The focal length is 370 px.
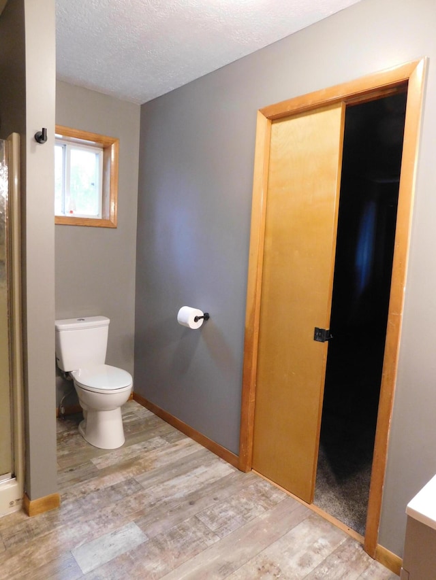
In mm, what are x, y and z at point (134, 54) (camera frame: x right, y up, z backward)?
(-498, 1407, -2232)

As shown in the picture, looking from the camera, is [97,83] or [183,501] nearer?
[183,501]

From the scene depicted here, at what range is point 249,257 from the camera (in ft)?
7.16

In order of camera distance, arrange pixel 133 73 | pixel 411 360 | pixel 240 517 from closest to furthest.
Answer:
pixel 411 360 → pixel 240 517 → pixel 133 73

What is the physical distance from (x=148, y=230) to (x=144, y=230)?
78mm

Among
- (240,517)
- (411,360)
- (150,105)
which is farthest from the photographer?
(150,105)

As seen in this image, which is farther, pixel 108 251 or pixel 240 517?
pixel 108 251

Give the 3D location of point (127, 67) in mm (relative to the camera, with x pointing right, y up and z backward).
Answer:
(-581, 1434, -2408)

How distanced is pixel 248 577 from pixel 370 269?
2816 mm

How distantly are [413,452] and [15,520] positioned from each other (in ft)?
6.20

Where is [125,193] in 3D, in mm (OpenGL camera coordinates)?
(-767, 804, -3109)

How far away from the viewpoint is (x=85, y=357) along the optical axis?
279cm

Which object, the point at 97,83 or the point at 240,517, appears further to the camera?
the point at 97,83

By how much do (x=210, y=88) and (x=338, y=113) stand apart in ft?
3.24

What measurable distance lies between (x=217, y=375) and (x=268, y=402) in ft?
1.42

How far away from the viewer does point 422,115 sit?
4.83ft

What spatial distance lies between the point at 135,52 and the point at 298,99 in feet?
3.41

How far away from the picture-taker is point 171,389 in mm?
2908

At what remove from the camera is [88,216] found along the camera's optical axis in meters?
3.07

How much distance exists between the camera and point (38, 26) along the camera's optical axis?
5.43 feet

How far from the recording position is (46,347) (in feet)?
6.04

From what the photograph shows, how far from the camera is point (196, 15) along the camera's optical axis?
1.81 meters

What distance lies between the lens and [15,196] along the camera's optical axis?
1.78 metres
